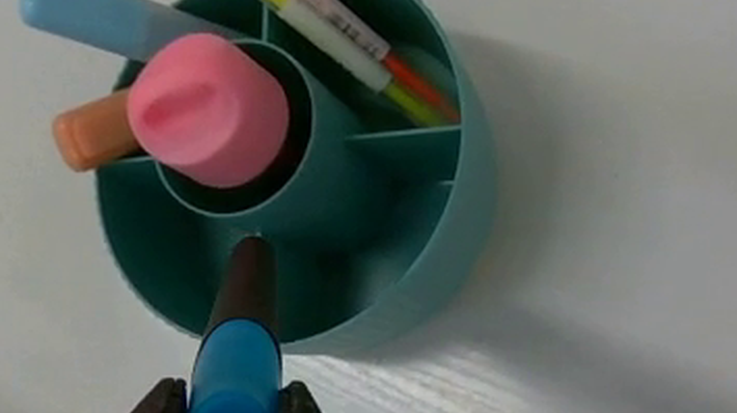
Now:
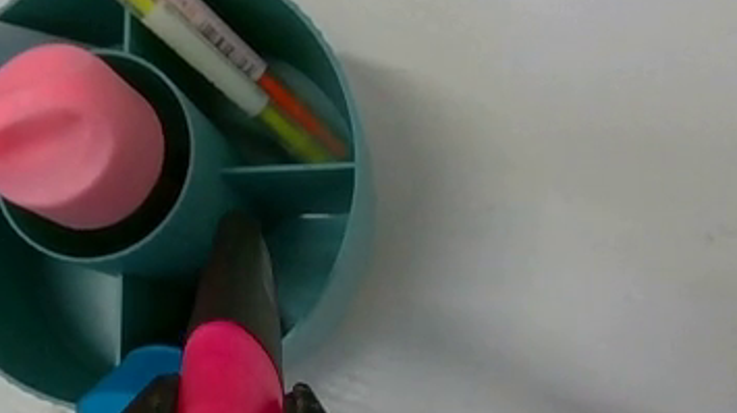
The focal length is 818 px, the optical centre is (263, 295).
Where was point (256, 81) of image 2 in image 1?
[380, 61]
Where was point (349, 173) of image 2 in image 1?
[455, 136]
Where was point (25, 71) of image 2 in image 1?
[176, 54]
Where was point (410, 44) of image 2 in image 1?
[538, 23]
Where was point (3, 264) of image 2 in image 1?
[167, 230]
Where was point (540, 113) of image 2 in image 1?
[667, 81]
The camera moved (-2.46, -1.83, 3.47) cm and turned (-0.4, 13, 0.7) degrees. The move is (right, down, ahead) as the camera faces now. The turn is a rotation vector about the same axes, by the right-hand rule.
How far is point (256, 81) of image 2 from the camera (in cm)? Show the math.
Match in image 1: (380, 61)
Lens distortion: small
Without the rotation = (380, 61) rotated by (0.4, -13, -0.7) degrees = (191, 56)
Parallax in x = 191 - 256 = -65 px
Pixels from centre = 191 - 263 = -72 px
Depth = (focal length · move right - pixels from centre · move ahead) / parallax = (818 · (-2.46) - (-72) · 3.47) / (-65) = (-2012.28 - (-249.84)) / (-65) = -1762.44 / (-65) = 27.1 cm
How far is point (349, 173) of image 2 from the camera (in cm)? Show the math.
Match in image 1: (455, 136)
Lens distortion: small
Without the rotation = (455, 136) rotated by (0.4, -13, -0.7) degrees = (264, 133)
Parallax in x = 264 - 349 = -85 px
Pixels from centre = 264 - 263 = 1 px
Depth = (focal length · move right - pixels from centre · move ahead) / parallax = (818 · (-2.46) - 1 · 3.47) / (-85) = (-2012.28 - 3.47) / (-85) = -2015.75 / (-85) = 23.7 cm
